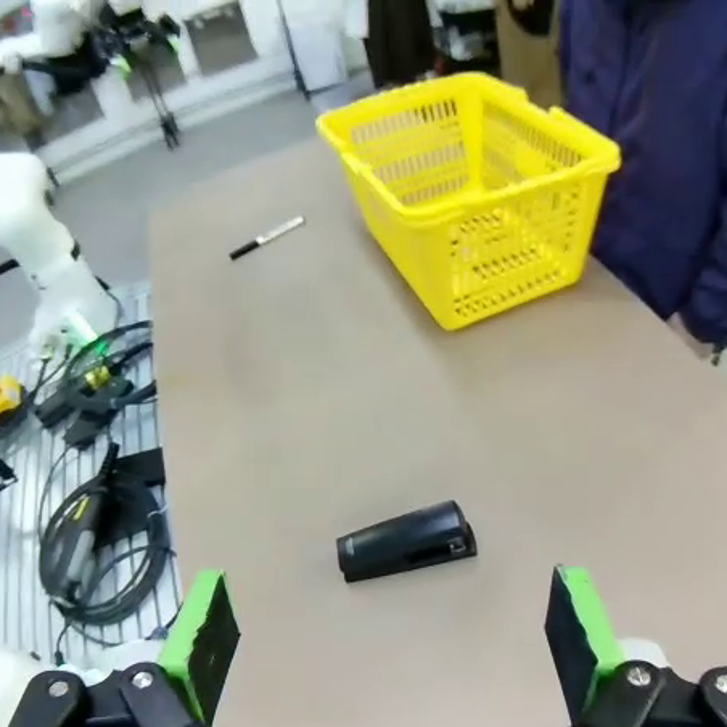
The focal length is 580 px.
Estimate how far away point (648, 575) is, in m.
0.449
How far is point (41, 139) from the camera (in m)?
3.506
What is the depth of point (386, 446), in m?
0.593
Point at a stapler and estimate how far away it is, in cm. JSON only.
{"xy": [407, 542], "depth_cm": 47.0}
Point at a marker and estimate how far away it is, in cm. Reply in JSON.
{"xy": [266, 237], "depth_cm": 90.8}
